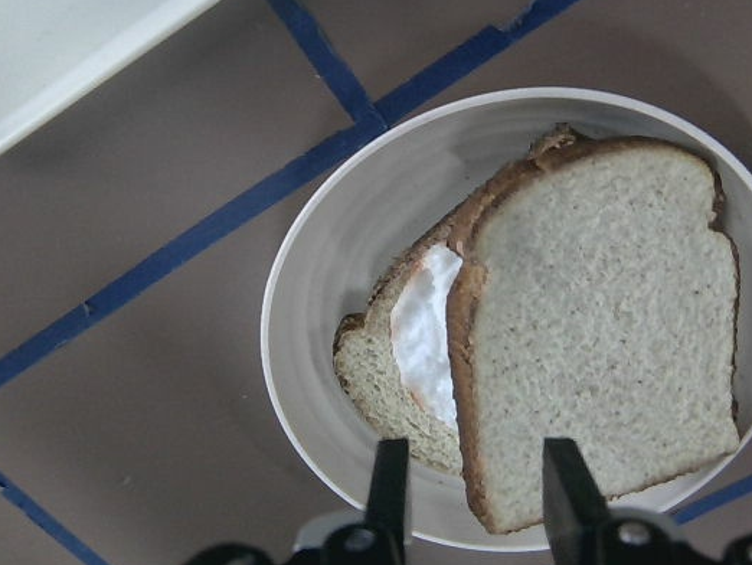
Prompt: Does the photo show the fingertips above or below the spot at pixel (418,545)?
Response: above

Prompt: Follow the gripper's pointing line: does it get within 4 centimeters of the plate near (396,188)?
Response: no

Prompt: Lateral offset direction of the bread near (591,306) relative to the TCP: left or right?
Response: right

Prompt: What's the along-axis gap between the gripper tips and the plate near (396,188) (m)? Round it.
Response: around 0.09 meters

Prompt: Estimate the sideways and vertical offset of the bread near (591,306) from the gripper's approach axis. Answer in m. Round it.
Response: right by 0.04 meters / up by 0.03 meters

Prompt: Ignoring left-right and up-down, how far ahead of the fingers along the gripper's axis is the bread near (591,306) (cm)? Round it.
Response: around 7 centimeters

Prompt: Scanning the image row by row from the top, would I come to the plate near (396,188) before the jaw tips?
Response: yes

